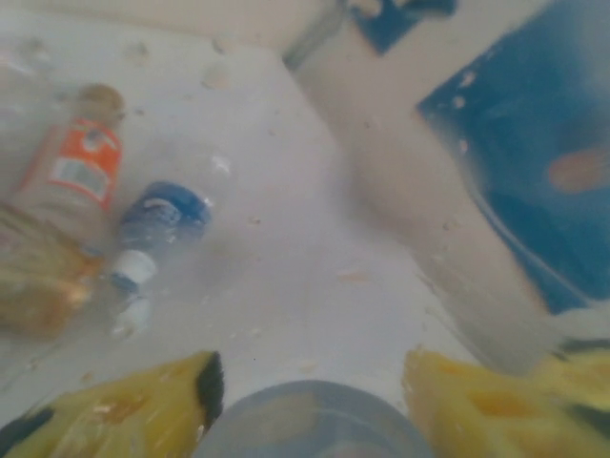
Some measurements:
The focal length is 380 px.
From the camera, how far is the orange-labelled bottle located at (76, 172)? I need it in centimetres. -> 26.1 centimeters from the camera.
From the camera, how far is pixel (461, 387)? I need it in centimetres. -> 7.0 centimeters from the camera.
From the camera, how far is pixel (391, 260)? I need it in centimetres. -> 59.6 centimeters from the camera.
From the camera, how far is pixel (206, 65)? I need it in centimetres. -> 52.6 centimeters from the camera.
